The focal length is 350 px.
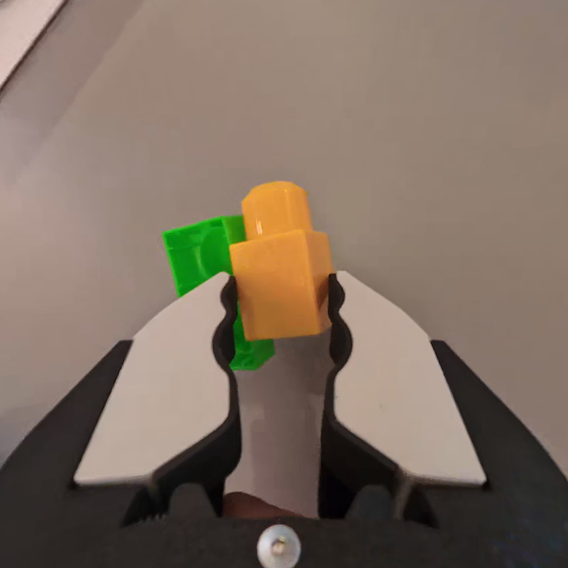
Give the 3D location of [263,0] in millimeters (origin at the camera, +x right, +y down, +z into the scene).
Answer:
(-13, -184, 242)

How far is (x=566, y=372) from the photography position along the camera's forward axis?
0.534 ft

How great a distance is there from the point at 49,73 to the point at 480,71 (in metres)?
0.295

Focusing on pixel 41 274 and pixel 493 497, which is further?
pixel 41 274

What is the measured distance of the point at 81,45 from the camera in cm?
27.2

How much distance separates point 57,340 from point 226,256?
15.6cm

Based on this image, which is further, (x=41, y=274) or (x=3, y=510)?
(x=41, y=274)

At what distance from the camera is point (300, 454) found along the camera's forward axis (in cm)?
18.2

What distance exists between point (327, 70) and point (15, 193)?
0.233 metres

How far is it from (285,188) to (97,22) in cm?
25.1

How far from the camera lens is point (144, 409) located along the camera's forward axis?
0.239 feet

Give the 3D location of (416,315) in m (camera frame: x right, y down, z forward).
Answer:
(0.069, 0.017, 0.183)

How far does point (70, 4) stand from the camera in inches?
11.12

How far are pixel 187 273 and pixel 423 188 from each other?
0.133 metres

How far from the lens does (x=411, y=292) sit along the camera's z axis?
186 millimetres

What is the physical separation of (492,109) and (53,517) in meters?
0.242

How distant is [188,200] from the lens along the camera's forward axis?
8.93 inches

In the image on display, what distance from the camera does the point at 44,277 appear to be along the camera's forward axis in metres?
0.241

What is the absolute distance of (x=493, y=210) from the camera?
18.4 cm

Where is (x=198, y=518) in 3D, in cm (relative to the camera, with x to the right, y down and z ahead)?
(-1.3, 3.6, 5.3)
